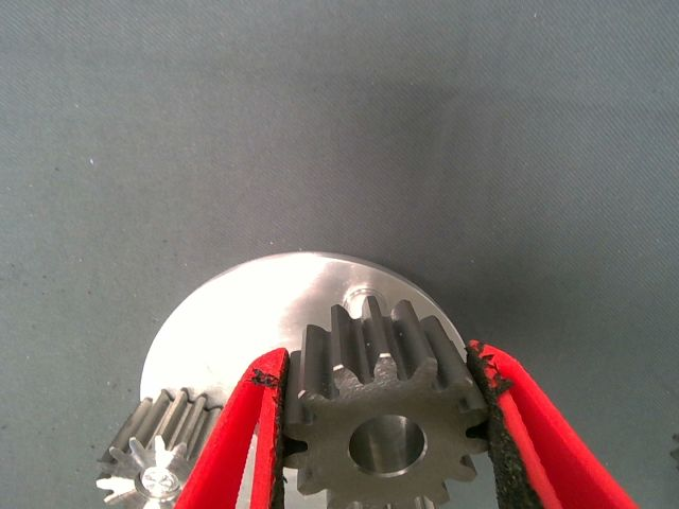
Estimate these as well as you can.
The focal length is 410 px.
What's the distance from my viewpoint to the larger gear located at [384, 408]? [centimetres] Measured from the camera, the larger gear located at [384, 408] is 7.7 centimetres away.
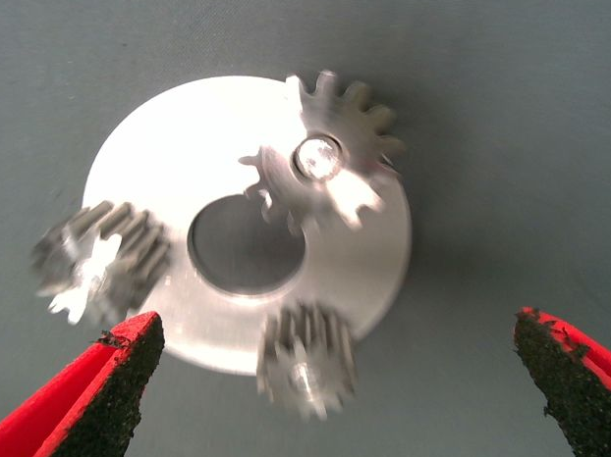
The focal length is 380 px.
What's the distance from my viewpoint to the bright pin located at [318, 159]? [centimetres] Measured from the camera, the bright pin located at [318, 159] is 13.7 centimetres away.
